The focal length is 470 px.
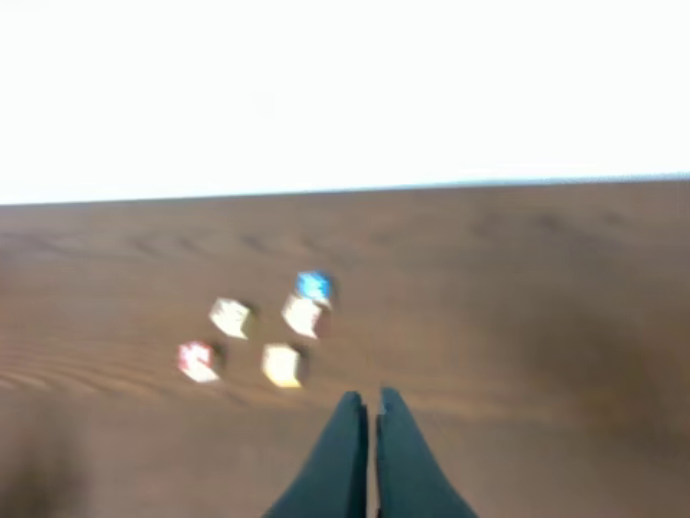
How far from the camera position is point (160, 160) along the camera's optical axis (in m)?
0.732

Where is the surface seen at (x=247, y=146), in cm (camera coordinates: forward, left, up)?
(67.8, 13.9, 16.3)

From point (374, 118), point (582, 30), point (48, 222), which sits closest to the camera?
point (582, 30)

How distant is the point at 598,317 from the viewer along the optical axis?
20.23 inches

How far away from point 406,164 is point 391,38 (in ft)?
0.607

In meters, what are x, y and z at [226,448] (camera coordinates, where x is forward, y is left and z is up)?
(0.514, 0.129, -0.207)

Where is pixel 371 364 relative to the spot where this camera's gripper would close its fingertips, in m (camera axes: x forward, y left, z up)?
(0.444, -0.028, -0.087)

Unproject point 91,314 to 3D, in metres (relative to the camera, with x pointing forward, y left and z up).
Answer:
(0.678, 0.363, -0.079)

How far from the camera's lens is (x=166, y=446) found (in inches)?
20.85

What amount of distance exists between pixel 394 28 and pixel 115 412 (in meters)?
0.552

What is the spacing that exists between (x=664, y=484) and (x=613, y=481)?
1.69 inches

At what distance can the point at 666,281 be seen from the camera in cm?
52.3

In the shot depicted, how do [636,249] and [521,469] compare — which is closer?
[521,469]

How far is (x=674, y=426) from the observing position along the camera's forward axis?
16.96 inches

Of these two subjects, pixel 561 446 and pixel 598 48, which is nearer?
pixel 561 446

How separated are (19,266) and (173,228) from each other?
0.266 meters

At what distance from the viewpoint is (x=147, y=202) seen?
0.813 metres

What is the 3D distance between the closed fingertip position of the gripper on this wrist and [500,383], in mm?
442

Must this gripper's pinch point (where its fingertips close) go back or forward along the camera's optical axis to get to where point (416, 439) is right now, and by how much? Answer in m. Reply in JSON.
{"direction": "back", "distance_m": 0.024}

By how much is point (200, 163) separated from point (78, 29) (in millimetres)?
225

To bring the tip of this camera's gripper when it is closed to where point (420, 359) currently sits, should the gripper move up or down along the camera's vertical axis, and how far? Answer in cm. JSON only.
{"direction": "down", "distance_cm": 8.0}

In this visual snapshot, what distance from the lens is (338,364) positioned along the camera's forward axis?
548 mm

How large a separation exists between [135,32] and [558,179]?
576 millimetres

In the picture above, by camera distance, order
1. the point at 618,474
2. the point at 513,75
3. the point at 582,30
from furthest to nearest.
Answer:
the point at 513,75 > the point at 582,30 > the point at 618,474

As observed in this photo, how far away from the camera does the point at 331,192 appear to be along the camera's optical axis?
0.731 metres

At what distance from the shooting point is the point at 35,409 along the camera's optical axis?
597mm

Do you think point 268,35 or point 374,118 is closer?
point 268,35
